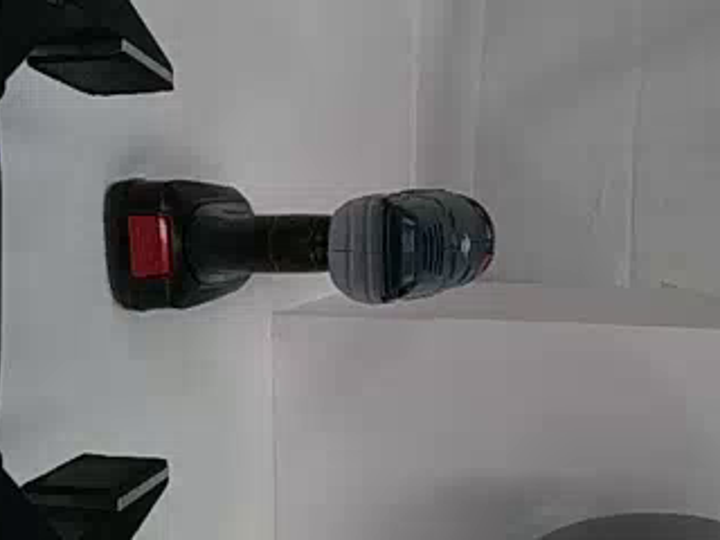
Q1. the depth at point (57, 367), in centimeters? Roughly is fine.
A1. around 22 cm

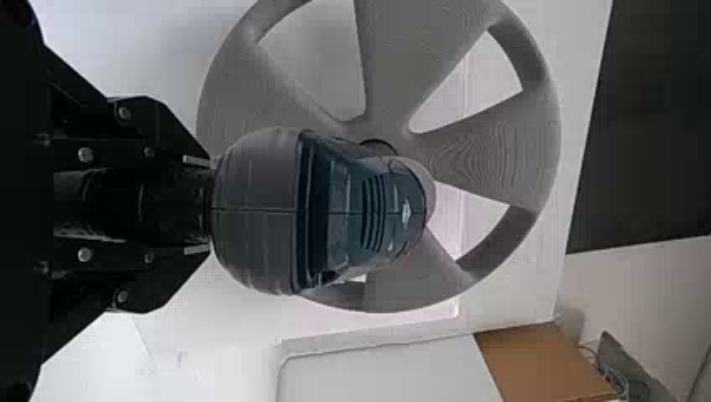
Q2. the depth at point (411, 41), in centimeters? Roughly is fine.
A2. around 24 cm

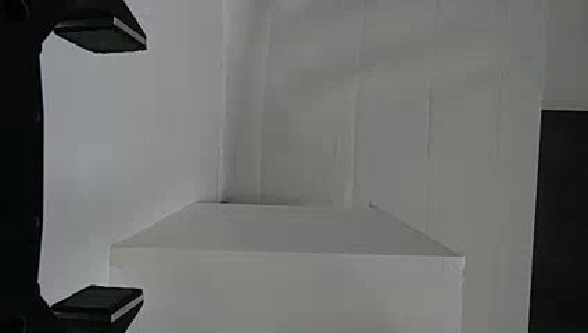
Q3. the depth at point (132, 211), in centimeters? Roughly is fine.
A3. around 39 cm

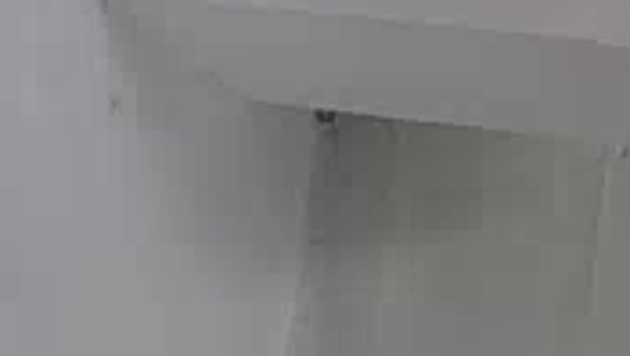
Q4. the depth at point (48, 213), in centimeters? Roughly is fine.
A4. around 54 cm

